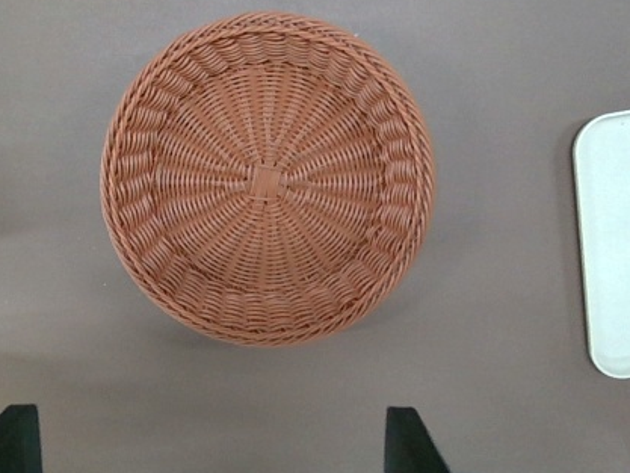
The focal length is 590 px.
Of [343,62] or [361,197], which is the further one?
[361,197]

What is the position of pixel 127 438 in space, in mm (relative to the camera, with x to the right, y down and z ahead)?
(-199, 215, 607)

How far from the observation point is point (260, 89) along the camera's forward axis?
1.758ft

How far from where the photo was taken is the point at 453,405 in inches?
24.62

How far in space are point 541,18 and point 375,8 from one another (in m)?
0.154

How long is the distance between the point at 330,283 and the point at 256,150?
5.69 inches

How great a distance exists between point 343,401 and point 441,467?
20.10 inches

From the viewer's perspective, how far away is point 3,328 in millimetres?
575

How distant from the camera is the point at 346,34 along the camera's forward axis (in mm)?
488

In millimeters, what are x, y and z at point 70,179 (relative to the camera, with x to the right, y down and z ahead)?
(-239, -56, 552)

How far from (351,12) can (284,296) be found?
274 mm

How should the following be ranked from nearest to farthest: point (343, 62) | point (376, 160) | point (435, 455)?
point (435, 455)
point (343, 62)
point (376, 160)

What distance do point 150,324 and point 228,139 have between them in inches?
8.04

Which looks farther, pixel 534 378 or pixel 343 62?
pixel 534 378

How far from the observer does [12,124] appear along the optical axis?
0.538 metres

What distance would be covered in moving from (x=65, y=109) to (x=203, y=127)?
0.445 ft

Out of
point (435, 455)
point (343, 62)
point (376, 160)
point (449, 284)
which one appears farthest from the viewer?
point (449, 284)

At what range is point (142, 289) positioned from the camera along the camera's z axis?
0.523 metres

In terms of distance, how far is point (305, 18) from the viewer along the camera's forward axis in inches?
19.07

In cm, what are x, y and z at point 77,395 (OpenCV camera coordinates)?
(-24.8, 16.6, 59.4)

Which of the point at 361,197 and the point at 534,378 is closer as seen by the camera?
the point at 361,197

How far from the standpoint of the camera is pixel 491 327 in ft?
2.007

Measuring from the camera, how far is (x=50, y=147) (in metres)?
0.545
